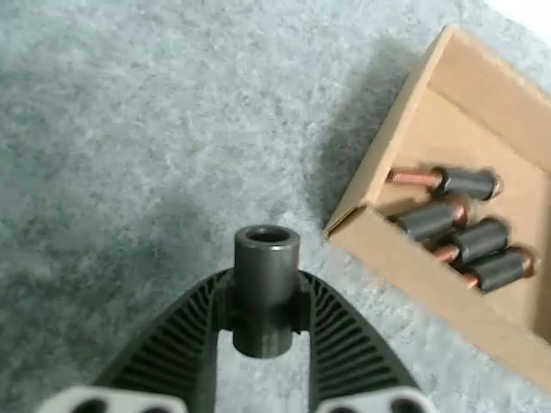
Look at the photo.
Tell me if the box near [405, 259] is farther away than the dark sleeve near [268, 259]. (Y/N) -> Y.
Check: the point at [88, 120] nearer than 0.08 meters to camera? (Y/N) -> N.
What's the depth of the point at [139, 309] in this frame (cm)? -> Maybe 14.9 centimeters.
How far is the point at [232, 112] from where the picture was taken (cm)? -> That's 20.2 centimeters.
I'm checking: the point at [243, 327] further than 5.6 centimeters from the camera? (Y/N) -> Y.
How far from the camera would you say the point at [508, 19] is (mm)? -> Approximately 361 millimeters.
